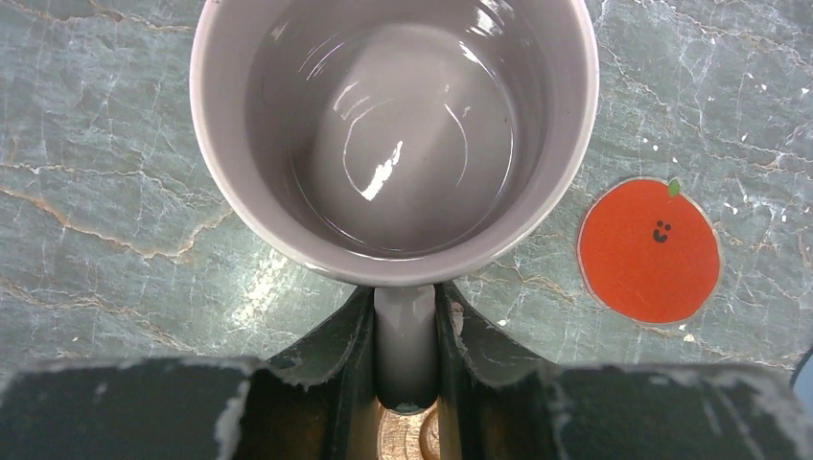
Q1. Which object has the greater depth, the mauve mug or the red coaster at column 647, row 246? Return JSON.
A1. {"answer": "red coaster"}

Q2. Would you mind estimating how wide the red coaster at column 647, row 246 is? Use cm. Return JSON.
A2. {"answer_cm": 8.0}

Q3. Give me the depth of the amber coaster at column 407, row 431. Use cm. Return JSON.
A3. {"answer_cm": 21.3}

